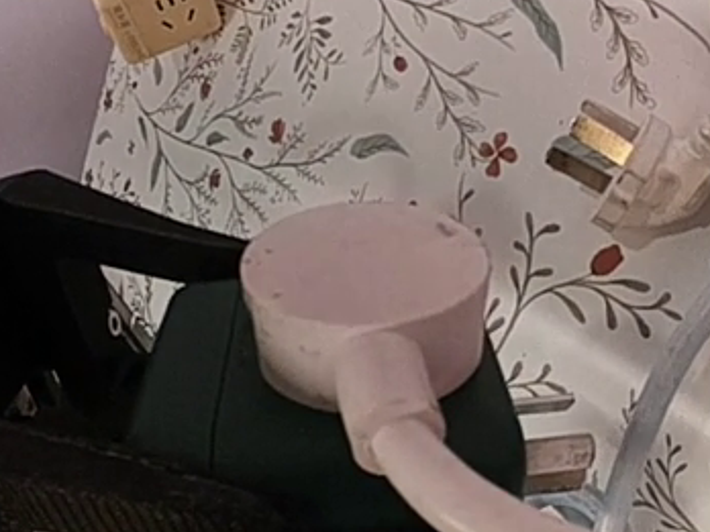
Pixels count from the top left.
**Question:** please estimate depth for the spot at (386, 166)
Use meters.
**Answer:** 0.264 m

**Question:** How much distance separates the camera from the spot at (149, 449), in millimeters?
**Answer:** 92 mm

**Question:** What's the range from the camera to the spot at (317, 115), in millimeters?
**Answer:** 298 mm

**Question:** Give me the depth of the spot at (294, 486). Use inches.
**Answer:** 3.4 in

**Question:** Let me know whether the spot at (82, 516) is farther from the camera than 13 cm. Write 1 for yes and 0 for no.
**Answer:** 0

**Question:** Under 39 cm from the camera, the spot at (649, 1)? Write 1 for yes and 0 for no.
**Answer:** 1

